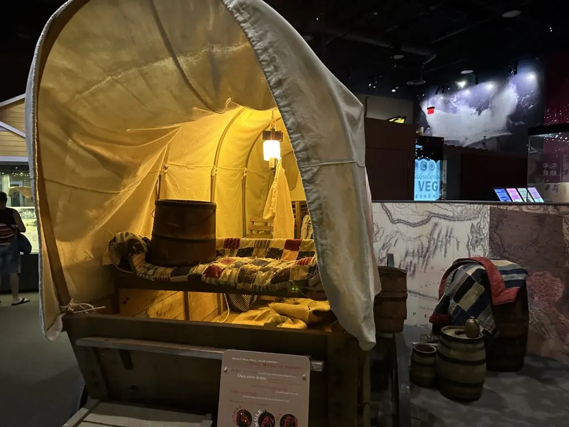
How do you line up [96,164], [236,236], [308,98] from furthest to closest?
1. [236,236]
2. [96,164]
3. [308,98]

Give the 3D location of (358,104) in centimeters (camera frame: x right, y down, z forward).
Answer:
(33, -48, 178)

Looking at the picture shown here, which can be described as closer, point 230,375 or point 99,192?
point 230,375

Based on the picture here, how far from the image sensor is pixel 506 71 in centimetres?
947

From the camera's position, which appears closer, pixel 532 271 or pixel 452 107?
pixel 532 271

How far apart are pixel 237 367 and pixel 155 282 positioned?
91 centimetres

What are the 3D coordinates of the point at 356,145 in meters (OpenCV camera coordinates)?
(0.29, -0.27, 1.64)

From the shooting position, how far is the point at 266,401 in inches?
59.0

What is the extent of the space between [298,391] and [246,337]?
0.28 metres

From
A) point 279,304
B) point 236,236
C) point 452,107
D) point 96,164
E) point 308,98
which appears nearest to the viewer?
point 308,98

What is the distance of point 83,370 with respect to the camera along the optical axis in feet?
5.95

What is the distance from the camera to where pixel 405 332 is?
14.4 feet

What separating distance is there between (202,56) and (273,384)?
139cm

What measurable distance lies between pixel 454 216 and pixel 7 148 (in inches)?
256

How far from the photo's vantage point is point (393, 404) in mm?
2656

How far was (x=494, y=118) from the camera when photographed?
9.95 m

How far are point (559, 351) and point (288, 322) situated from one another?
263 cm

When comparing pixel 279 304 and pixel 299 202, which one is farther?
pixel 299 202

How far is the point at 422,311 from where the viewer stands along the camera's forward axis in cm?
460

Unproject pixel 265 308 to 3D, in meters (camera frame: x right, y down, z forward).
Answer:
(-0.16, 0.83, 3.51)

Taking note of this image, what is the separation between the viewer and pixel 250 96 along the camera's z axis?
193 cm

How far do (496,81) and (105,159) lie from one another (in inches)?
400

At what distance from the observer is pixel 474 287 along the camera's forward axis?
340cm
